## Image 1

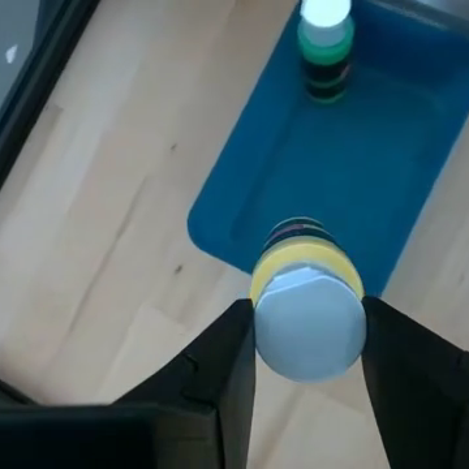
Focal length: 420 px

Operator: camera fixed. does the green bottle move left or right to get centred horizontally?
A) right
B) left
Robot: B
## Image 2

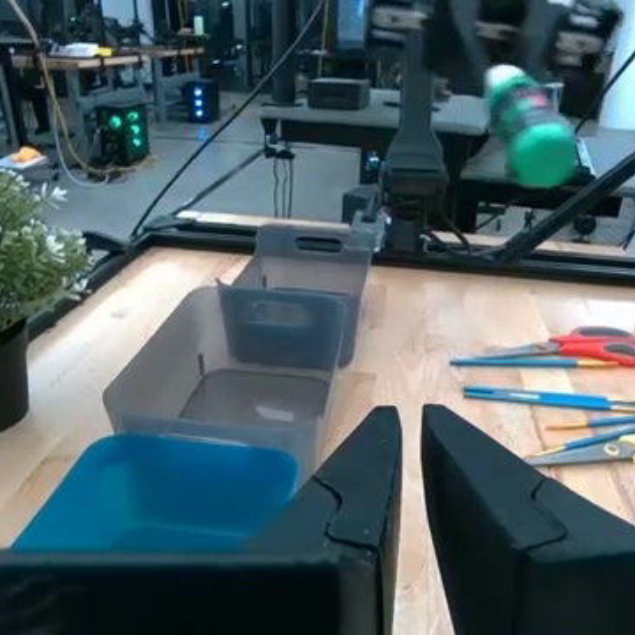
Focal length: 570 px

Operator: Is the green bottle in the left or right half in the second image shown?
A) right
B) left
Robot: A
